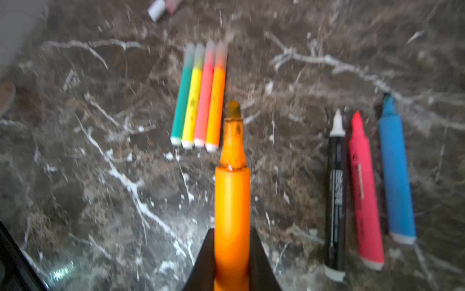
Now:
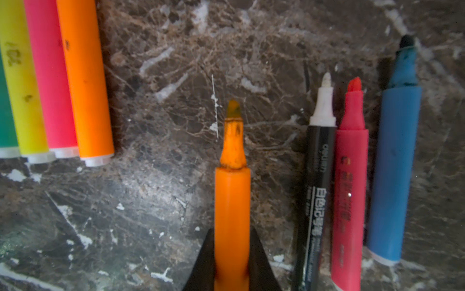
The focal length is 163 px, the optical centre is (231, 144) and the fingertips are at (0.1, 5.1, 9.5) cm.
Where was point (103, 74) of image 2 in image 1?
[221, 110]
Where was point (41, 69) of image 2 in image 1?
[200, 107]
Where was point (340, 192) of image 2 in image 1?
[355, 179]
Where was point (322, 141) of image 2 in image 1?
[336, 143]
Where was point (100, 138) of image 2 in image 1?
[215, 135]
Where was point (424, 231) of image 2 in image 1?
[448, 230]
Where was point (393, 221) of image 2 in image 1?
[402, 205]
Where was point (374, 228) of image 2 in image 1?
[391, 216]
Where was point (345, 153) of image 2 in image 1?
[354, 153]
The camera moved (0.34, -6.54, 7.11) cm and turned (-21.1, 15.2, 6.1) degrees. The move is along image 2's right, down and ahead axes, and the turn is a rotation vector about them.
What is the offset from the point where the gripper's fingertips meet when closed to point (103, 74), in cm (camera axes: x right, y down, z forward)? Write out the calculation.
In image 1: (221, 110)
Lens distortion: small
With the camera's turn undone = (221, 110) rotated by (21.1, -15.2, -6.1) degrees = (161, 38)
Parallax in x = 161 - 103 = 58 px
Pixels from centre = 161 - 231 = -70 px
Depth = (focal length × move right - pixels from centre × move ahead) / parallax = (163 × 0.34 - (-70) × 7.11) / 58 = (55.42 - (-497.7)) / 58 = 553.12 / 58 = 9.5 cm
Right of the camera ≈ -7.5 cm
Down from the camera ≈ -3.8 cm
From the fingertips = (right, down, depth) - fingertips = (-7.5, -3.8, 9.5) - (0.1, 5.1, 9.5) = (-7.6, -8.9, 0.0) cm
Between the fingers? no
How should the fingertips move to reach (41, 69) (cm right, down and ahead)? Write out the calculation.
In image 1: (200, 107)
Lens distortion: small
With the camera's turn undone = (200, 107) rotated by (21.1, -15.2, -6.1) degrees = (132, 33)
Parallax in x = 132 - 41 = 91 px
Pixels from centre = 132 - 231 = -99 px
Depth = (focal length × move right - pixels from centre × move ahead) / parallax = (163 × 0.34 - (-99) × 7.11) / 91 = (55.42 - (-703.89)) / 91 = 759.31 / 91 = 8.3 cm
Right of the camera ≈ -9.8 cm
Down from the camera ≈ -3.6 cm
From the fingertips = (right, down, depth) - fingertips = (-9.8, -3.6, 8.3) - (0.1, 5.1, 9.5) = (-9.9, -8.7, -1.2) cm
Between the fingers? no
